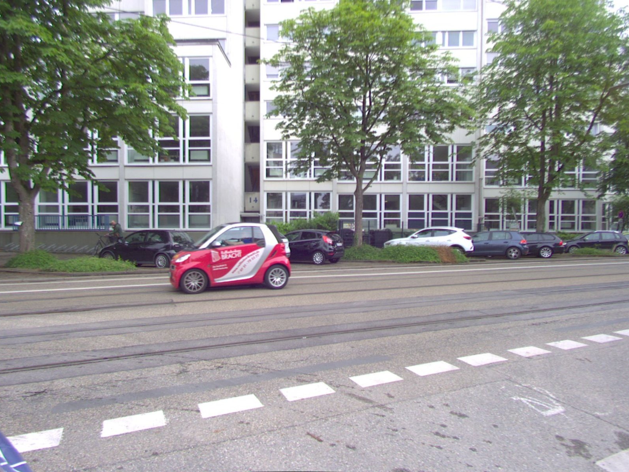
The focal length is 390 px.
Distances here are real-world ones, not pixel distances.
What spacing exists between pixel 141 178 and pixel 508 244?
20260mm

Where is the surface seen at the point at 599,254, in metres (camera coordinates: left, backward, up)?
(-16.27, -23.18, -1.01)

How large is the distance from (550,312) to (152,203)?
20.9 metres

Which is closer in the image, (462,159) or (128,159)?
(128,159)

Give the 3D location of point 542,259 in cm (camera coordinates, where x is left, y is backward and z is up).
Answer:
(-1205, -2132, -119)

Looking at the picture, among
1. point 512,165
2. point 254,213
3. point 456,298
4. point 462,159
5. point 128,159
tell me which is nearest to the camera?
point 456,298

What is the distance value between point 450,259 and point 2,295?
15808mm

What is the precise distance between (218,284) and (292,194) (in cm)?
2118

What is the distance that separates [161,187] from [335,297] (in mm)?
21814

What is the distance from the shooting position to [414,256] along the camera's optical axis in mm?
17444

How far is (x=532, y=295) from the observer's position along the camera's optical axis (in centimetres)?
880

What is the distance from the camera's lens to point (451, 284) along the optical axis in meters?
10.4

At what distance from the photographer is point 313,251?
9.39m

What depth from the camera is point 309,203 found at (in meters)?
29.4

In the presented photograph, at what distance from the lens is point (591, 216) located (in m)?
37.1

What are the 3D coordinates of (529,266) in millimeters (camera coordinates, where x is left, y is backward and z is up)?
(-8983, -16824, -1214)

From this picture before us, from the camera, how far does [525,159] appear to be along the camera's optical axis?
25.3 m

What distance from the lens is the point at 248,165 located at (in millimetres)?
31426

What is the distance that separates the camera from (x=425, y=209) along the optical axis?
30914 mm

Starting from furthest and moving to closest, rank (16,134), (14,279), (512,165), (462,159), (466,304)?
(462,159), (512,165), (16,134), (14,279), (466,304)

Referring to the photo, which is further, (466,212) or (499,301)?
(466,212)

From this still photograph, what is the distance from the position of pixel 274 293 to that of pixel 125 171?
17838 mm

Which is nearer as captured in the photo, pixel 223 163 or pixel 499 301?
pixel 499 301
